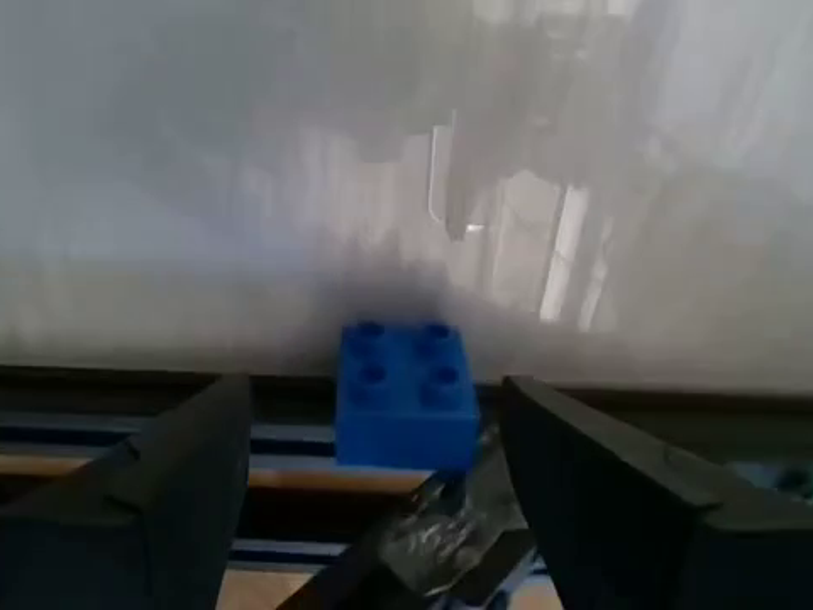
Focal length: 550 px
Query: What width must the gripper clear to close on the small blue block? Answer in a sentence.
Result: It measures about 3.2 cm.
Query: Find the distance between the small blue block and the camera. Answer in a sentence.
Result: The depth is 12.6 cm.
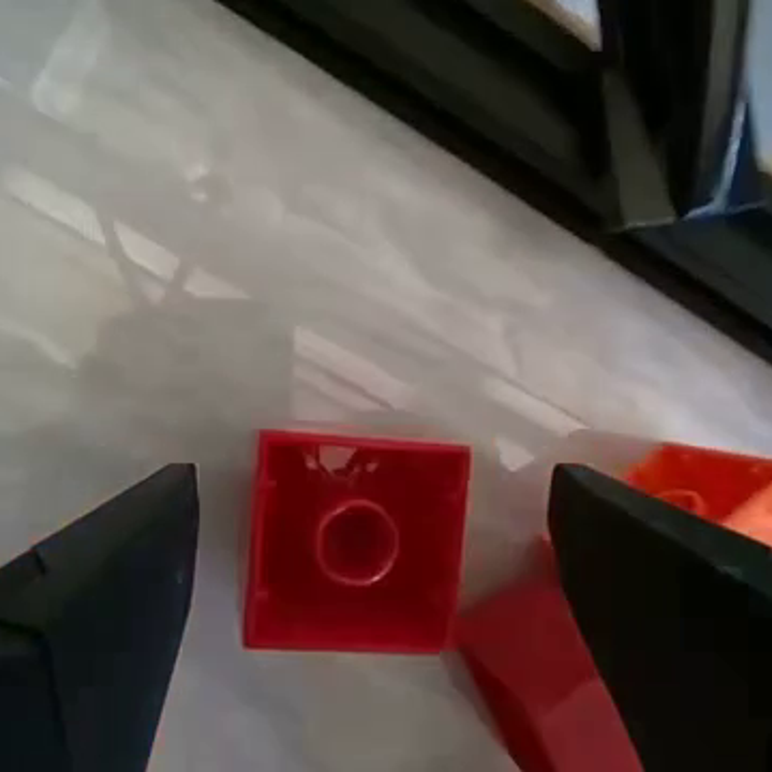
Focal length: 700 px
Query: What width must the gripper clear to close on the red block at pixel 357,515? Answer in a sentence.
Result: It measures about 3.3 cm.
Query: Find the distance between the orange block at pixel 753,494 and the camera. Answer in a sentence.
Result: The depth is 10.2 cm.
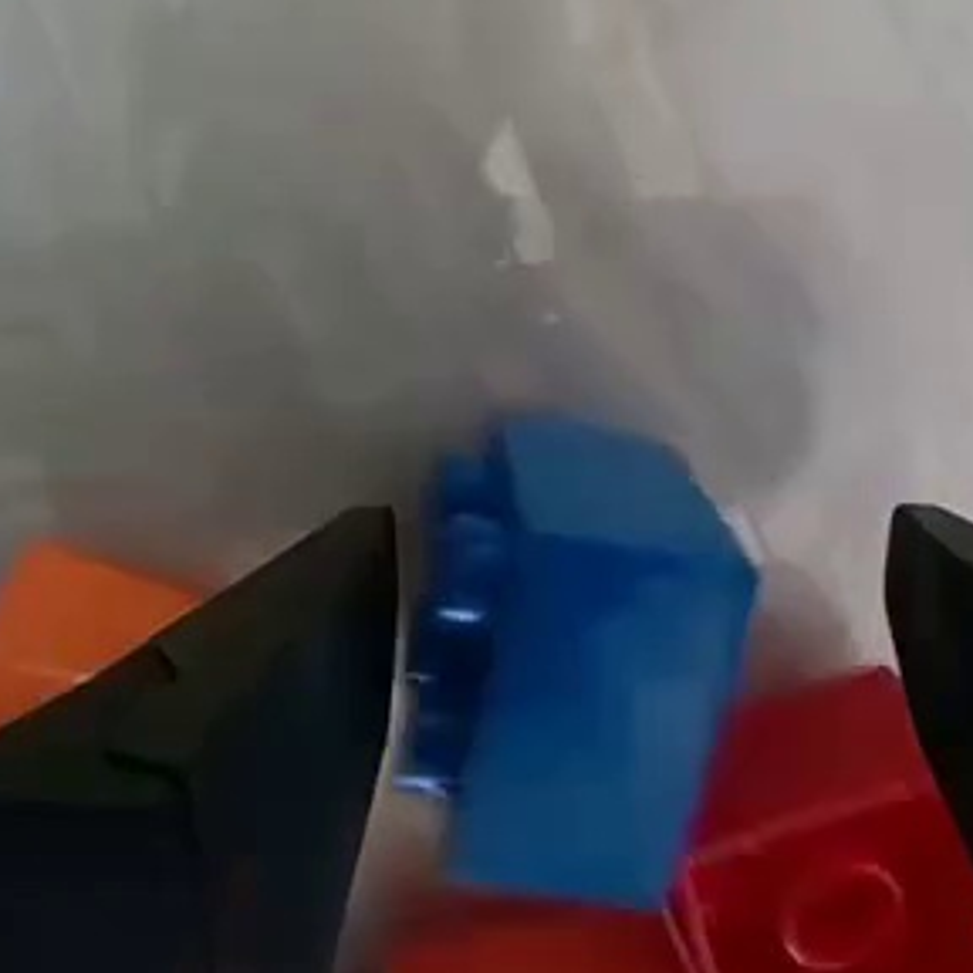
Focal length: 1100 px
Query: Find the distance between the small blue block and the camera. Answer in a sentence.
Result: The depth is 9.0 cm.
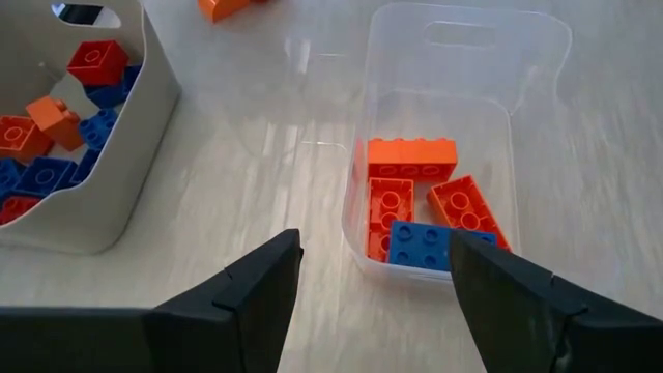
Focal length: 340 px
Query: Find the distance between the red block at pixel 99,60 and the camera. Answer in a sentence.
Result: The depth is 27.4 cm.
